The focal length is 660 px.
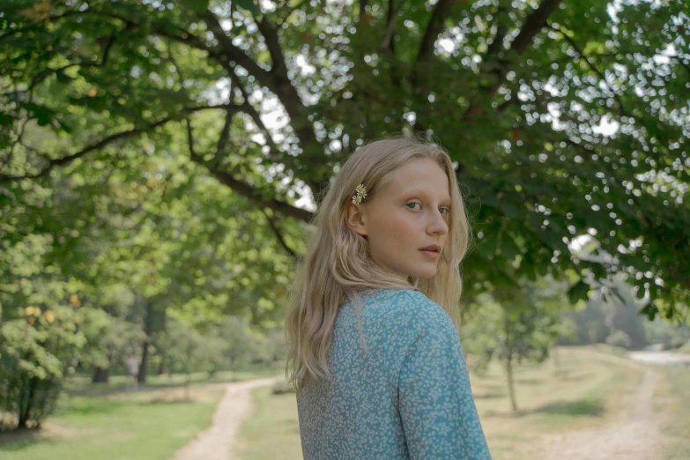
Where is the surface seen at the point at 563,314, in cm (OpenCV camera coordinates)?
(716, 276, 2167)

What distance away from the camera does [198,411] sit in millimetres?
19719

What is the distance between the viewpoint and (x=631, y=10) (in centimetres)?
481

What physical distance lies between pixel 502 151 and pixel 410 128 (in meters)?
0.73

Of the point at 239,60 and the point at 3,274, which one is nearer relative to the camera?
the point at 239,60

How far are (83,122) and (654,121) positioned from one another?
22.4ft

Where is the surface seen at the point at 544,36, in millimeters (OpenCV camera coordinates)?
(2057, -1998, 6828)

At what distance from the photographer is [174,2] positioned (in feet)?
16.9

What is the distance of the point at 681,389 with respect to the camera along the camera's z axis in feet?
56.0

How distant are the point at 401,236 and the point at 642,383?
19922 millimetres

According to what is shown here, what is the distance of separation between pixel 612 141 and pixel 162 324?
22.9 meters

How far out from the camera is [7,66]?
15.2 ft

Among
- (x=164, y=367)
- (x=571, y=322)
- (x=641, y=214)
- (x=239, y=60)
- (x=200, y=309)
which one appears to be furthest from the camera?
(x=164, y=367)

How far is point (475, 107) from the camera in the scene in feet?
17.4

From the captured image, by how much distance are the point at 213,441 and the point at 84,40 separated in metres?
10.9

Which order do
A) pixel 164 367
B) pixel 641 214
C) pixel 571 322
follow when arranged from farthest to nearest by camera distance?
pixel 164 367, pixel 571 322, pixel 641 214

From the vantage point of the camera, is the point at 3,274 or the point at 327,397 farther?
the point at 3,274

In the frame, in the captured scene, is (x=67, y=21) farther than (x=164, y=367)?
No

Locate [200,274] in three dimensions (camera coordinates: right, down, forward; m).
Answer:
(-2.23, 0.69, 10.21)

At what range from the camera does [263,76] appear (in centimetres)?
618

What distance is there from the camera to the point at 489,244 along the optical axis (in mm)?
3629

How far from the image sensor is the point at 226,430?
53.9ft

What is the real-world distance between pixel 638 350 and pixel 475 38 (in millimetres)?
19915
